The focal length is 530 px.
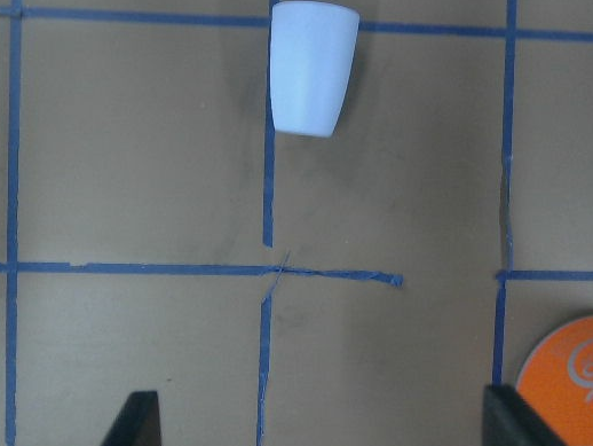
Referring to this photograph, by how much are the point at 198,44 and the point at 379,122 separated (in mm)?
190

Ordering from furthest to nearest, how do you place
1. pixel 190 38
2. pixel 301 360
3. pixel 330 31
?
pixel 301 360
pixel 190 38
pixel 330 31

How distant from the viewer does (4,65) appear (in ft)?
1.589

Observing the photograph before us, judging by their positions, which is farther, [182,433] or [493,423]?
[182,433]

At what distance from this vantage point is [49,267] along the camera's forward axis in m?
0.502

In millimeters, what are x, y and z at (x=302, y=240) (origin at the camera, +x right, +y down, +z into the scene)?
(6, 17, 523)

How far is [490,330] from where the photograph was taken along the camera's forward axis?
0.547m

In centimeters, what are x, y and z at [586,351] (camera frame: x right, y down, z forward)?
(26.0, 11.5, 48.8)

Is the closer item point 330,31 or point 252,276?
point 330,31

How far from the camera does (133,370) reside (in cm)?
51.6

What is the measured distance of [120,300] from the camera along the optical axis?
51.0 centimetres

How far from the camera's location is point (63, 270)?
1.650 ft

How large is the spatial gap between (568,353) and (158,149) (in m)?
0.426

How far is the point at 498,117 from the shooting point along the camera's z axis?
20.94 inches

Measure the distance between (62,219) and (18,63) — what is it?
0.152 metres

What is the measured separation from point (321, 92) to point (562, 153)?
266mm

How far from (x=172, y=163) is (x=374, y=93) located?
20.8 cm

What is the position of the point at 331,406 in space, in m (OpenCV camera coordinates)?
(0.035, 0.183, 0.538)

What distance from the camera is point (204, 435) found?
20.76 inches

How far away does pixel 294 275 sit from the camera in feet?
1.722

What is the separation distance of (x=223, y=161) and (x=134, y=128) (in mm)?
90

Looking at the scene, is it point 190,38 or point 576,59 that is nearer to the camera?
point 190,38

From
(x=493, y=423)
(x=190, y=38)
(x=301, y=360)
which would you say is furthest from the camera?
(x=301, y=360)
